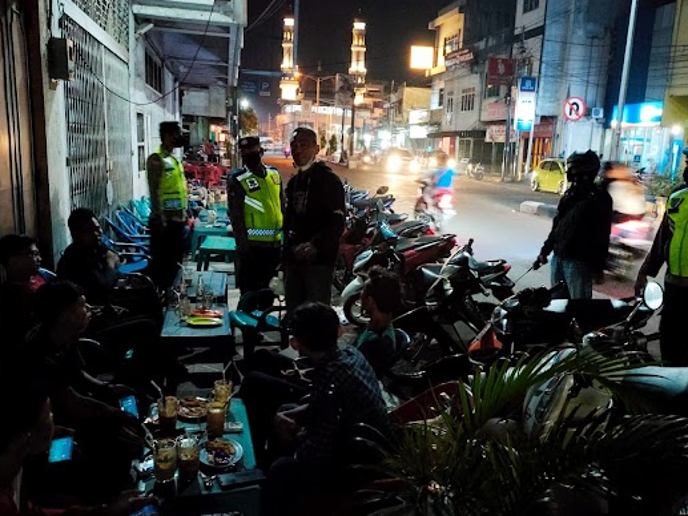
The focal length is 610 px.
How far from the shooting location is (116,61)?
1021 cm

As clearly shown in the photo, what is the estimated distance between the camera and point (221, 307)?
208 inches

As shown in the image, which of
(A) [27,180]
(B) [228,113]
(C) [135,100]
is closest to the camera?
(A) [27,180]

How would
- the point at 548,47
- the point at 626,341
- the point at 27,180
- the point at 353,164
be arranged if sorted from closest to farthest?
the point at 626,341 < the point at 27,180 < the point at 548,47 < the point at 353,164

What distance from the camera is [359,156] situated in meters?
48.8

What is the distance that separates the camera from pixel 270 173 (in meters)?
6.58

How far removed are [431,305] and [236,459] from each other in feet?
11.4

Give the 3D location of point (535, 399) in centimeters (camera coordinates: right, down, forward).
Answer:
(94, 70, 298)

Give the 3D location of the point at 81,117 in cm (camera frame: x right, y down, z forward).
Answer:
(-324, -173, 774)

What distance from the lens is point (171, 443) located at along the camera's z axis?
2785 millimetres

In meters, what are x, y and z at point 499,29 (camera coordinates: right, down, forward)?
(11.54, -16.88, 45.46)

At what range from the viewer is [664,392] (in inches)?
111

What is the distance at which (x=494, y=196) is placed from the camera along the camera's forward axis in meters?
24.9

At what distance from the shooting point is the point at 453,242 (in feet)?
26.8

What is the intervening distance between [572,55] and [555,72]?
123 cm

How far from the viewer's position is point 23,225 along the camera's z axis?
18.0ft

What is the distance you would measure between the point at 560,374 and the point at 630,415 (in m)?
0.34

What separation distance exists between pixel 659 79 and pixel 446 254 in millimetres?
22268

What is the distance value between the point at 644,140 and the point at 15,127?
2808 cm

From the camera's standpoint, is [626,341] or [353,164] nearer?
[626,341]

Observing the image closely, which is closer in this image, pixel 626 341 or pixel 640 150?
pixel 626 341

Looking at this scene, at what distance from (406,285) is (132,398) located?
4.32m
